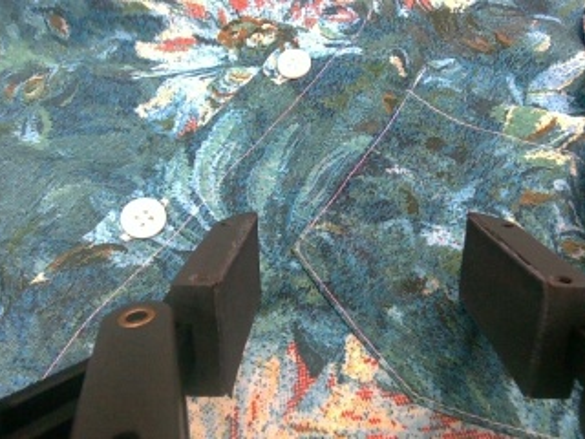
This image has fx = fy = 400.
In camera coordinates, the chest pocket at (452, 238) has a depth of 87 mm.
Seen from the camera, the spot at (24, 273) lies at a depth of 96 mm.
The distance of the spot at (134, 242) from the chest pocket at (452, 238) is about 75 mm.
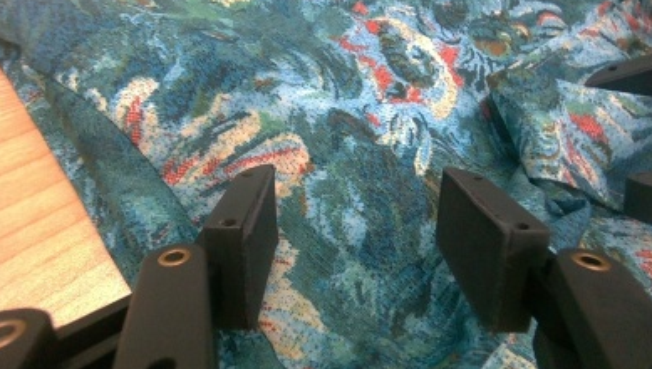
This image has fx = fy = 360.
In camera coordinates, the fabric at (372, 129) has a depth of 126 mm.
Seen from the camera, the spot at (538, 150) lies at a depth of 117 mm.
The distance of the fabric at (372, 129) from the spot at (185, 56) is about 64 mm.
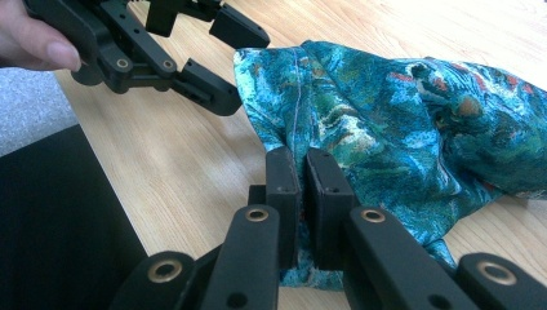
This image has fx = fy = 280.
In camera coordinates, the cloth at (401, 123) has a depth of 145 mm.
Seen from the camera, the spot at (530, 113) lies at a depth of 152 mm.
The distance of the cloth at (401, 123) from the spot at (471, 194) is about 75 mm.
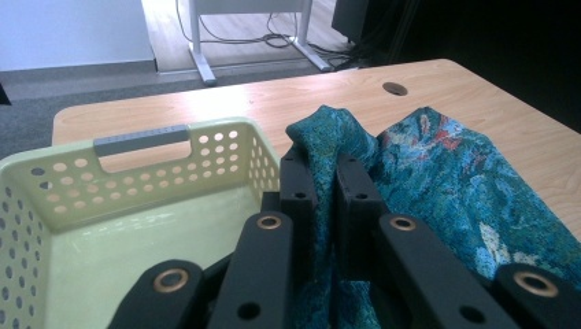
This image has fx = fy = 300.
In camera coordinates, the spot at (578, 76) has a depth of 1002 mm.
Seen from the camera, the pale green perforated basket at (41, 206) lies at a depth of 254 mm.
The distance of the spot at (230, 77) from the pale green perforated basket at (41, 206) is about 1576 mm.
